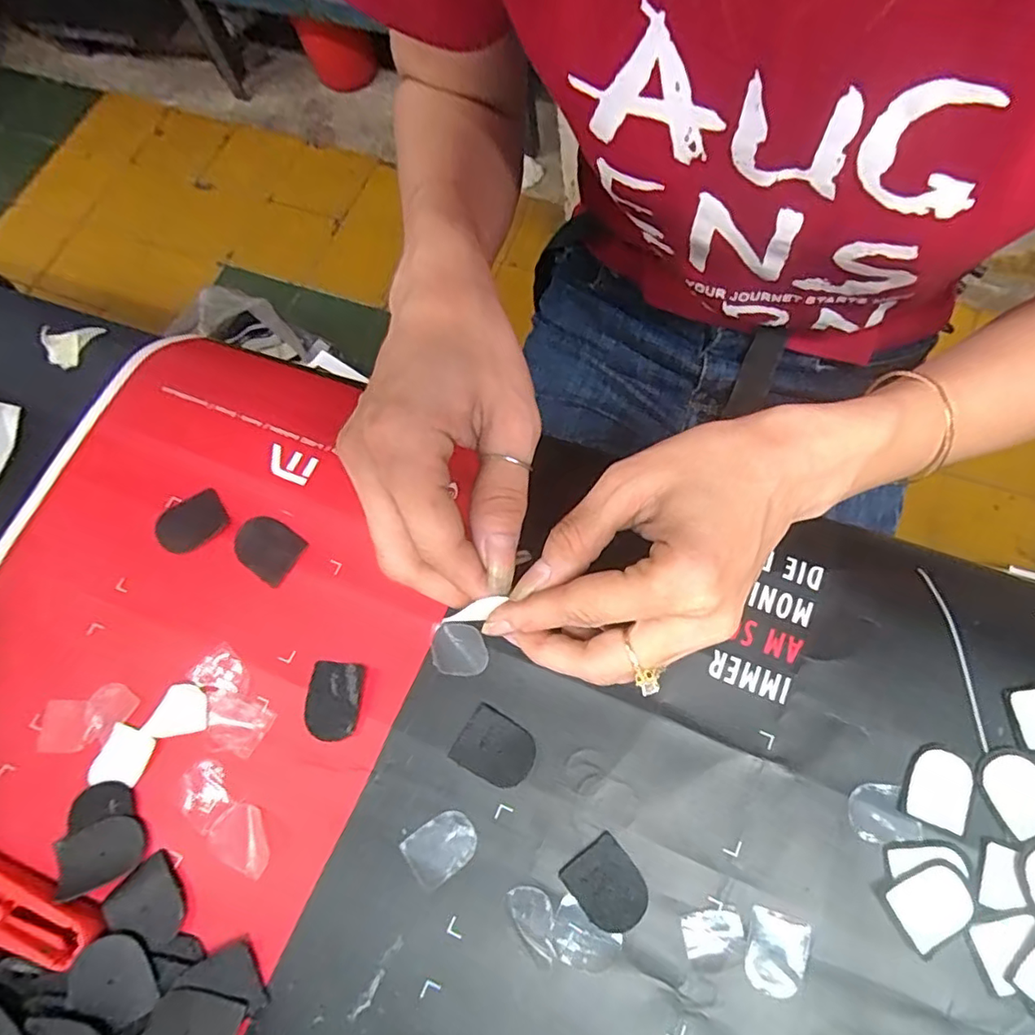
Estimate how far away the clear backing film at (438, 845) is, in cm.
24.5
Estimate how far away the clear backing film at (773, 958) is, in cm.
22.9
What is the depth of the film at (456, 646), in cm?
26.6
